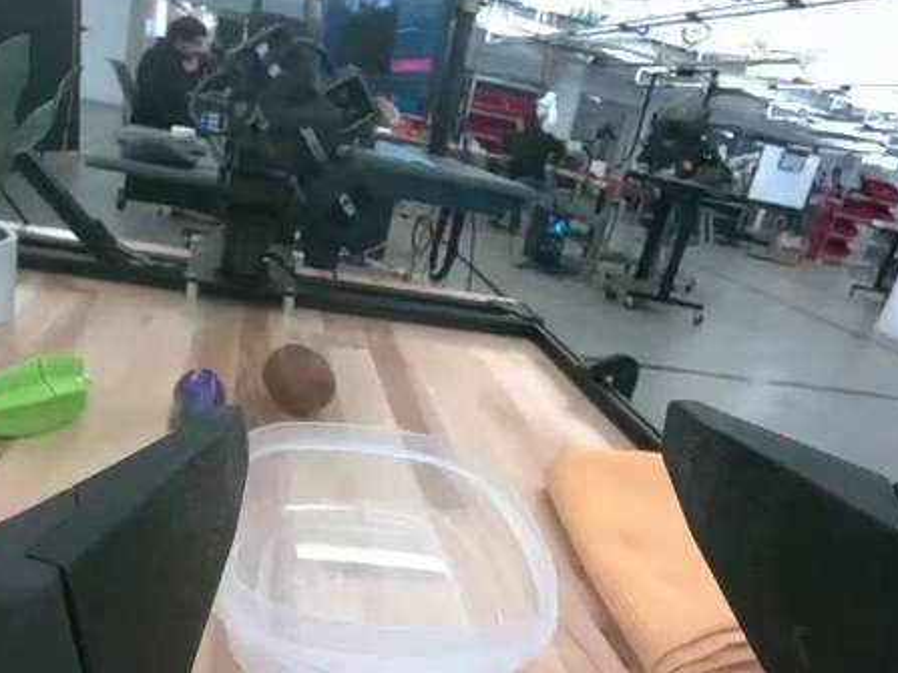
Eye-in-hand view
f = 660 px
Depth-wise, along the approach, the tupperware at pixel (384, 535) lies in front of the fingers by twenty-two centimetres.
In this image, the tupperware at pixel (384, 535) sits on the gripper's left.
To line the gripper up with the tupperware at pixel (384, 535) in its own frame, it must move twenty centimetres down.
